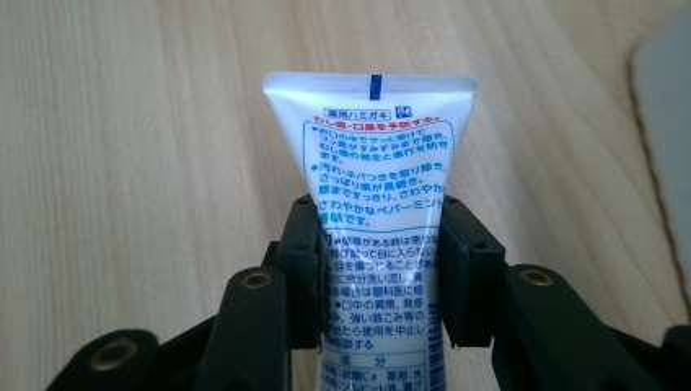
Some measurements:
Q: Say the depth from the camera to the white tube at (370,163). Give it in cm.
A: about 8.2cm
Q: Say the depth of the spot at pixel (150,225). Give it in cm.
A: about 12.3cm
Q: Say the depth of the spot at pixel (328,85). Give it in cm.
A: about 8.3cm
